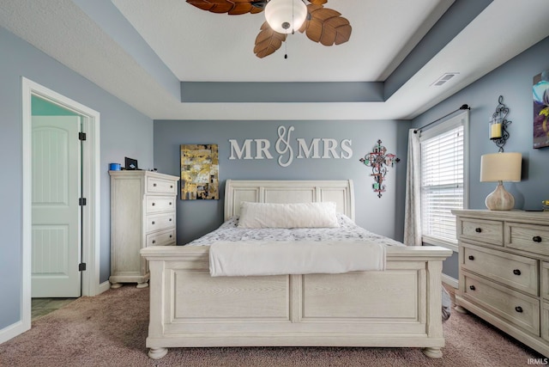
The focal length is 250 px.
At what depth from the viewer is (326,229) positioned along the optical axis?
3.04m

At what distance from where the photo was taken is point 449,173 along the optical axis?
10.0 feet

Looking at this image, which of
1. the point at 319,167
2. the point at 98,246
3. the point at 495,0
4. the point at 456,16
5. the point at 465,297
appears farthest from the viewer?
the point at 319,167

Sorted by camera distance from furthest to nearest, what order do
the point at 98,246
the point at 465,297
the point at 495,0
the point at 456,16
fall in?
the point at 98,246 > the point at 465,297 > the point at 456,16 > the point at 495,0

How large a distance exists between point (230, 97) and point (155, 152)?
1.63 meters

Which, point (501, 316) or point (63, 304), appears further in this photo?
point (63, 304)

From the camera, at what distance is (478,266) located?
6.77ft

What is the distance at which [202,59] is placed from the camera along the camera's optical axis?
2.70 meters

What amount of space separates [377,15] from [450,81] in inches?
47.8

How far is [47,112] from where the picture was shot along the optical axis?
3066 mm

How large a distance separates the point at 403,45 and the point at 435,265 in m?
2.04

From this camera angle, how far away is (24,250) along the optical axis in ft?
6.39

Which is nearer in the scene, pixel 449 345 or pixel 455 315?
pixel 449 345

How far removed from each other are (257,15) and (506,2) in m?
1.64

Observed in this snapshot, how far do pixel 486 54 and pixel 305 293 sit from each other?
244cm

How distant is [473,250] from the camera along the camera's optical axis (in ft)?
6.94

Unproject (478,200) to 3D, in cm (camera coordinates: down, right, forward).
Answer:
(18, 210, 258)

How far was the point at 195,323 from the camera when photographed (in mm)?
1617

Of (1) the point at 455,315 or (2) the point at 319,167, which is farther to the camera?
(2) the point at 319,167

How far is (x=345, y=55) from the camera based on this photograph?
2.61 metres

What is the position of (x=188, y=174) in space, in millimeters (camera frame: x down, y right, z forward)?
(-135, -1358, 3955)

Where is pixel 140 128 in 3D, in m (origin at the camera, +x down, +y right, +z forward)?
(-0.79, -1.94, 3.63)

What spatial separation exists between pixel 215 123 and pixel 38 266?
2.74m
